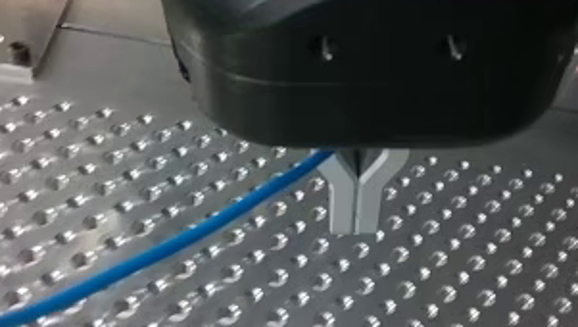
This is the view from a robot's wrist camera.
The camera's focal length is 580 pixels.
**How far away does point (x=150, y=235) sit from the point where this was shot?**
256 mm or so.

**Let me know the depth of point (x=544, y=239).**
Its depth is about 304 mm.

**Check: point (x=419, y=227) nearer than 400 mm to camera?**
yes

**Not the pixel distance, the real one: how far is point (x=279, y=251) from point (x=62, y=162)?**
They're about 109 mm apart.

**Need the closer of point (x=457, y=170) and point (x=62, y=162) to the camera.**
The nearer one is point (x=62, y=162).

